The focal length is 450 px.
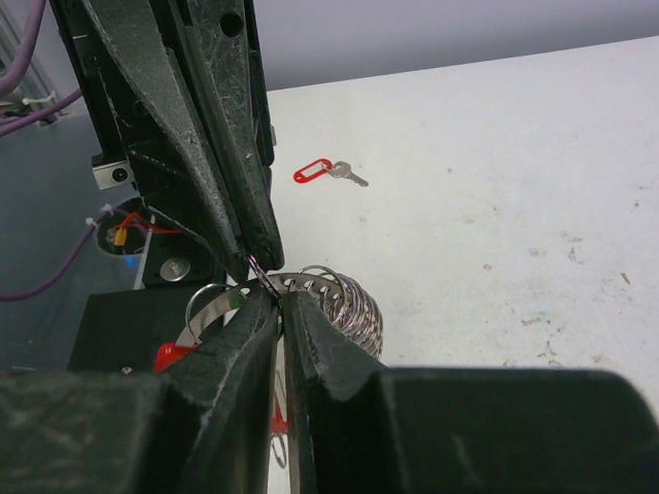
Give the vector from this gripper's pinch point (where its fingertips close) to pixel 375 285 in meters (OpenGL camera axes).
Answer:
(0.057, -0.017, -0.261)

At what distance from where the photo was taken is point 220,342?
0.312ft

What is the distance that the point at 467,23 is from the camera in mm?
655

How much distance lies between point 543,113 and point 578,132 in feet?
0.16

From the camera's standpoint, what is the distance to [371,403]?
40 mm

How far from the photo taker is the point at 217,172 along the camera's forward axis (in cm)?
13.1

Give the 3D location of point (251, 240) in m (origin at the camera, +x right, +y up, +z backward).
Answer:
(-0.023, 0.002, -0.130)

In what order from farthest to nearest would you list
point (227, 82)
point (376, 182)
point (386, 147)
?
point (386, 147), point (376, 182), point (227, 82)

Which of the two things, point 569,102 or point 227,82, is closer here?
point 227,82

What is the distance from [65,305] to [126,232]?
94 millimetres

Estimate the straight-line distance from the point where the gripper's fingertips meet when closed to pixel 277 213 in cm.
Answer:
33.9

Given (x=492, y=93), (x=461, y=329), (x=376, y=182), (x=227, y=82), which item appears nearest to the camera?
(x=227, y=82)

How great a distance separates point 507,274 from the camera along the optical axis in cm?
40.9

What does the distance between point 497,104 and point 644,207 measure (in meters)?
0.21

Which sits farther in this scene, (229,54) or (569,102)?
(569,102)

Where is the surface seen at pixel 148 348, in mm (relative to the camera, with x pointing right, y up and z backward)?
(-157, -88, -376)

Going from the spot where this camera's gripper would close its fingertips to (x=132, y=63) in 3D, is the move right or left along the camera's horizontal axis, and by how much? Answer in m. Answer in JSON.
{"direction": "left", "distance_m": 0.044}

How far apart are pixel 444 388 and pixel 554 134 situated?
579 millimetres

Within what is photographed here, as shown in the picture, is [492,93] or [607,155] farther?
[492,93]

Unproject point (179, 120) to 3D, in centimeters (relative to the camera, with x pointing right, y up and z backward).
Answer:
(-4.5, 3.8, -13.0)

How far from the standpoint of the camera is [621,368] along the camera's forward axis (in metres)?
0.35

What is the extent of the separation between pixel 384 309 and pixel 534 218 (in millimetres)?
182

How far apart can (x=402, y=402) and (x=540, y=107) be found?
0.62 meters

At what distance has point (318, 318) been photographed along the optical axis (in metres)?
0.11

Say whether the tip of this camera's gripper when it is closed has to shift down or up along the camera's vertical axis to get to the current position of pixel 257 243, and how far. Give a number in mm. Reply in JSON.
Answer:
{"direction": "up", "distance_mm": 19}

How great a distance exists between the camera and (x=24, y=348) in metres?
0.38

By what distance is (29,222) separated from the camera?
1.633 ft
